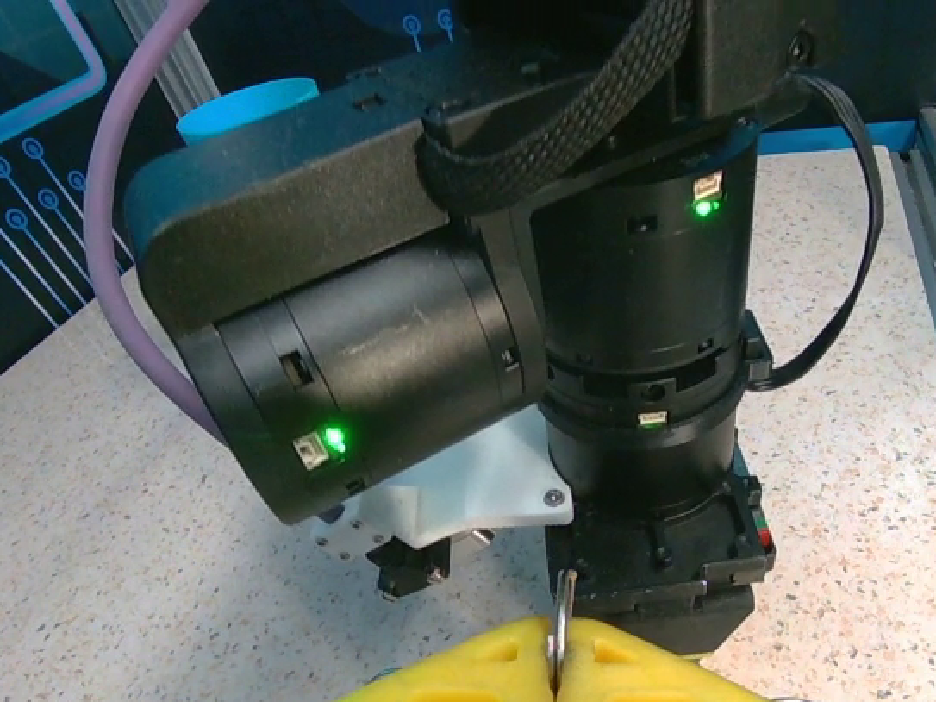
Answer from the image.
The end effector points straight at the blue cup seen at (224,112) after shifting 20.4 centimeters to the left and 5.2 centimeters up.
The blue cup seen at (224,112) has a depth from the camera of 40.4 centimeters.
